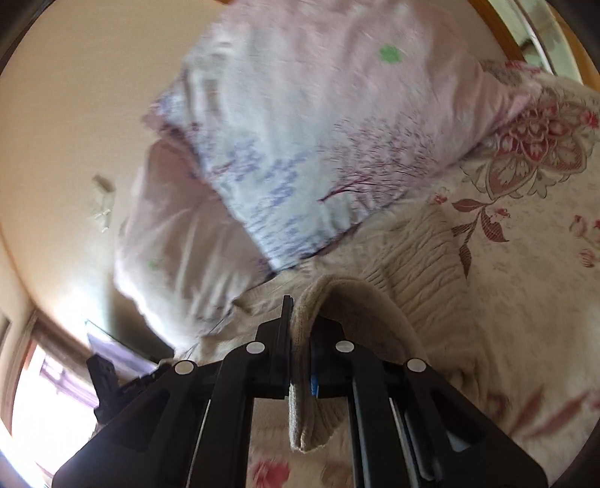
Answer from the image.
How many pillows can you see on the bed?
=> There are two pillows.
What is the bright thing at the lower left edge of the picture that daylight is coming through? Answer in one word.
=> Window
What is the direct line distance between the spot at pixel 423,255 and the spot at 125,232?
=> 21.2 in
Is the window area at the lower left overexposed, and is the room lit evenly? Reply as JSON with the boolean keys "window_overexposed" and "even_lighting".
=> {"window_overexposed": true, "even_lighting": false}
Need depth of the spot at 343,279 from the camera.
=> 4.4 in
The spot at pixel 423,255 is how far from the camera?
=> 6.5 in
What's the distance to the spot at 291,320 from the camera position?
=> 3.9 in
